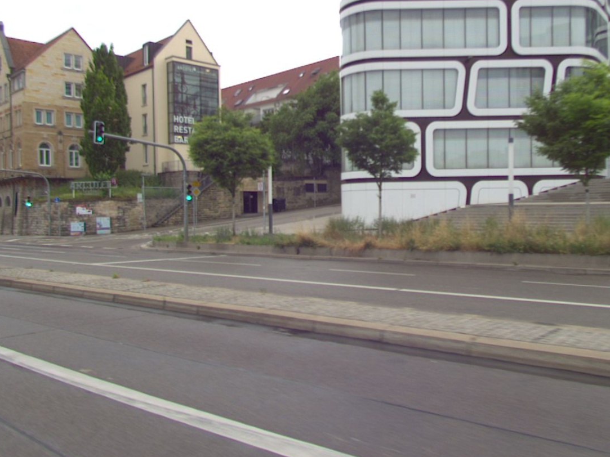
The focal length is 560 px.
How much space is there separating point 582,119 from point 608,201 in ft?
48.8

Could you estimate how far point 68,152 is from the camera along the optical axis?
57.9 m

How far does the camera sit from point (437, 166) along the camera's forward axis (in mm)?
33468

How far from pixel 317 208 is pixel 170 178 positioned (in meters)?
16.3

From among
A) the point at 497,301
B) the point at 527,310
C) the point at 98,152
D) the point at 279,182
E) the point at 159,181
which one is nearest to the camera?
the point at 527,310

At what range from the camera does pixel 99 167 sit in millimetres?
52195

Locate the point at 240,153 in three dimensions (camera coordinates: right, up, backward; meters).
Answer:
(-3.08, 3.48, -26.95)

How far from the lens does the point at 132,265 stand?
2058cm

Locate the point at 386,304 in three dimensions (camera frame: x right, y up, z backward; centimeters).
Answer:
(144, -129, -983)

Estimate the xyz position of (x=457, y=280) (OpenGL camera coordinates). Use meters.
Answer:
(3.80, -1.25, -13.88)

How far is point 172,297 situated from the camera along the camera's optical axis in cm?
971

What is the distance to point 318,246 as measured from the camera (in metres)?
22.8

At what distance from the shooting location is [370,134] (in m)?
21.7

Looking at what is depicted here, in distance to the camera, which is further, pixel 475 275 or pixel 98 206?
pixel 98 206

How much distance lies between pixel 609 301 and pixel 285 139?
52.6 m

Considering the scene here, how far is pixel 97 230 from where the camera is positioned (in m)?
47.8

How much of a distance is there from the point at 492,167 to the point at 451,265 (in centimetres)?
1694

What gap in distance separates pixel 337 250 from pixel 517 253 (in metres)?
7.13

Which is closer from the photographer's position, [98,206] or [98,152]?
[98,206]

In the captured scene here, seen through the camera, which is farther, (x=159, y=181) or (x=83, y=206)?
(x=159, y=181)

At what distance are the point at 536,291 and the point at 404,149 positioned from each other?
40.4 ft

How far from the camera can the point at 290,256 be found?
23.4 meters

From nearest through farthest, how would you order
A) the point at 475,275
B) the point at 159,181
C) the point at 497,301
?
the point at 497,301 < the point at 475,275 < the point at 159,181
